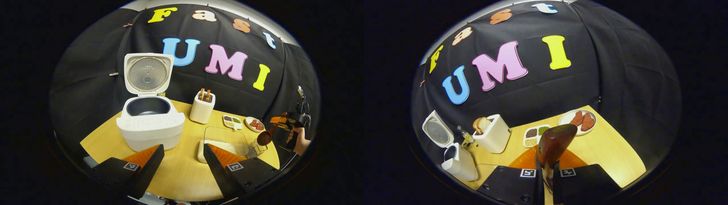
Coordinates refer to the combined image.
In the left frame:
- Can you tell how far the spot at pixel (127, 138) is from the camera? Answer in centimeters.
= 22.5
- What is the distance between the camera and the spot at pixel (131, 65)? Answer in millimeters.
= 339
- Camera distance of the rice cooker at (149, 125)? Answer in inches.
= 9.3
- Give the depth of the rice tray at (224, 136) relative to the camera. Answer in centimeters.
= 46.9
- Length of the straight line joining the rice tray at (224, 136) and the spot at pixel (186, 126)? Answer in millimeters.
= 248
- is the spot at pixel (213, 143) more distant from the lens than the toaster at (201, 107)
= No
